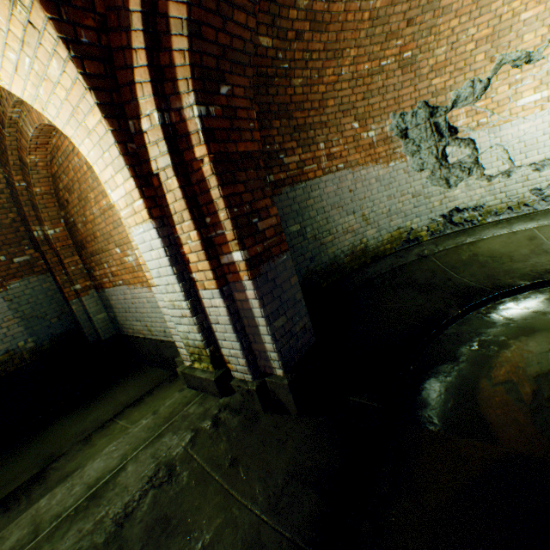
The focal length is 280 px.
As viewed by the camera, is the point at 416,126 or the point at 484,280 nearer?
the point at 484,280

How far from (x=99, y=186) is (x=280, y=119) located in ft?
9.24

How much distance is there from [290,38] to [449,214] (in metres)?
3.91

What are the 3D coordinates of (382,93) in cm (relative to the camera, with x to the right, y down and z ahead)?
(172, -290, 439)

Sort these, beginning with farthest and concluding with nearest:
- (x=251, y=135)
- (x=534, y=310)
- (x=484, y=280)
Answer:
(x=484, y=280) → (x=534, y=310) → (x=251, y=135)

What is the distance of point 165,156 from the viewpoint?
225 centimetres

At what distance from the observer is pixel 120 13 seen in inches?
76.5

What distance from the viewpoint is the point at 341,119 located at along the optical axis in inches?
169

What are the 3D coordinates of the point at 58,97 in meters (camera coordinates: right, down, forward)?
(-1.80, -1.47, 2.28)

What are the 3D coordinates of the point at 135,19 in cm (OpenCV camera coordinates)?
(-97, -177, 190)

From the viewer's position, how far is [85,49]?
1.99m

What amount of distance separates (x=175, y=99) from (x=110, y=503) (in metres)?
3.07

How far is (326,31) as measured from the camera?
3551mm

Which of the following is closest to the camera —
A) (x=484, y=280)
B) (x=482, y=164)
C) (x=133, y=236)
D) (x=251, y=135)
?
(x=251, y=135)

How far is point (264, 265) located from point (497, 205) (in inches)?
190

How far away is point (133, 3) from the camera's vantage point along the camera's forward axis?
6.10 ft

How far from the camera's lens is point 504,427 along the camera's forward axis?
7.06ft

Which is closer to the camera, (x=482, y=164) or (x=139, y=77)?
(x=139, y=77)

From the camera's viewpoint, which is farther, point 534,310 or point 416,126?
point 416,126

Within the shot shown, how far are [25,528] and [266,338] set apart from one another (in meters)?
2.26

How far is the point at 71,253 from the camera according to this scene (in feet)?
18.5

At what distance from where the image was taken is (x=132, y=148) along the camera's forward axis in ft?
7.77

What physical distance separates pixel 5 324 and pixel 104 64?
18.5 feet
